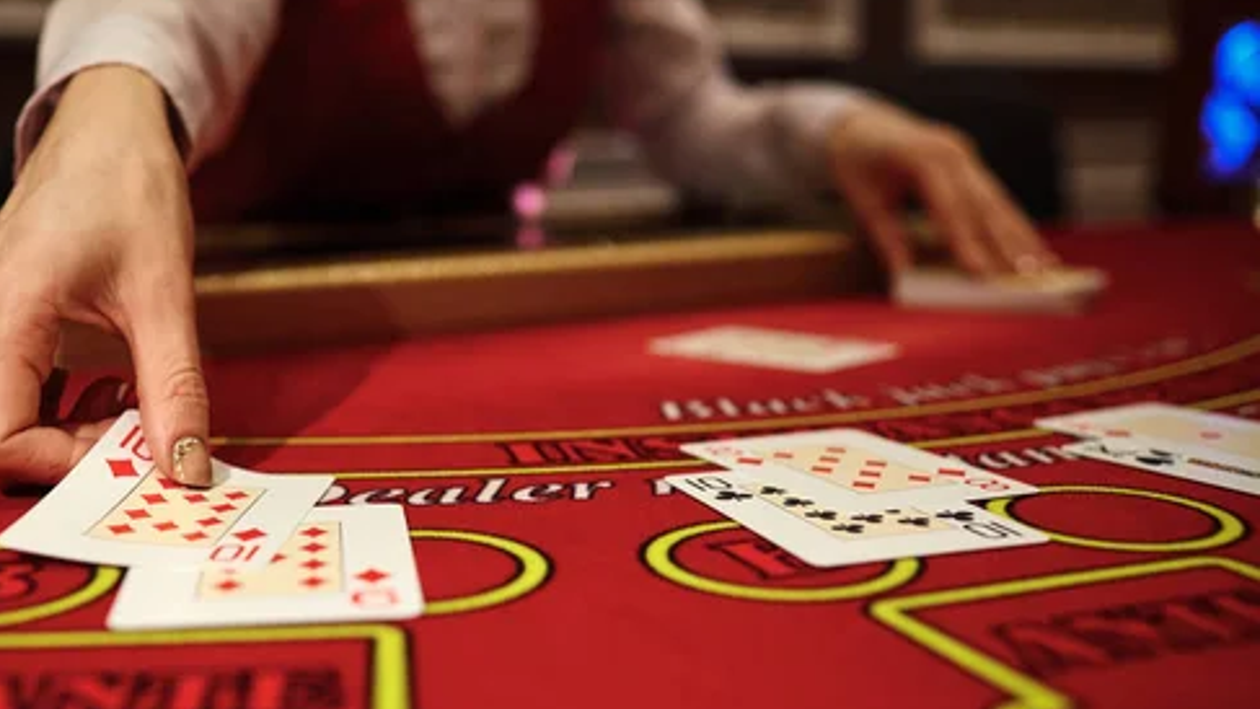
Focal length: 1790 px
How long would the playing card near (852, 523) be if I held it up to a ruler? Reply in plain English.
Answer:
The actual length of the playing card near (852, 523) is close to 3.9 in.
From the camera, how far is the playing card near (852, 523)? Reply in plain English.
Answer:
The distance between the lens and the playing card near (852, 523) is 18.2 in.
